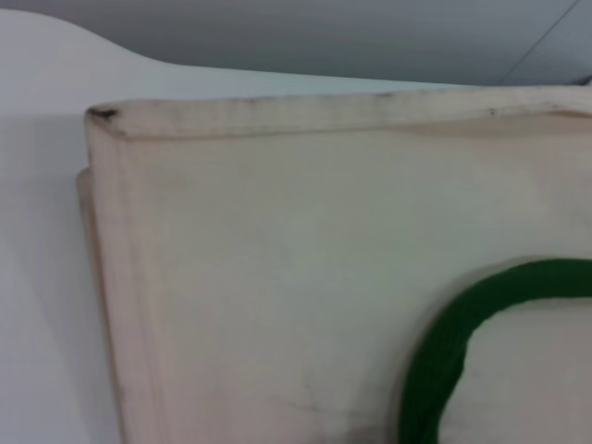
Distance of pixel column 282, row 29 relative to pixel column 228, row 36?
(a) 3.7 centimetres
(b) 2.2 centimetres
a
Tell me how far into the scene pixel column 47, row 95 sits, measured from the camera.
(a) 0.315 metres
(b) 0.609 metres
a
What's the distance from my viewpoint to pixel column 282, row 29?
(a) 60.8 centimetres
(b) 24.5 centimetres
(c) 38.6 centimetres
c
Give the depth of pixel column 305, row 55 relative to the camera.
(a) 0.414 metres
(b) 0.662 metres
a
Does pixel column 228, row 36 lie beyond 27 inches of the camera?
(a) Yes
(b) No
b
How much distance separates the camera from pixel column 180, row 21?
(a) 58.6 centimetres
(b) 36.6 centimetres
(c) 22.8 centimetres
b
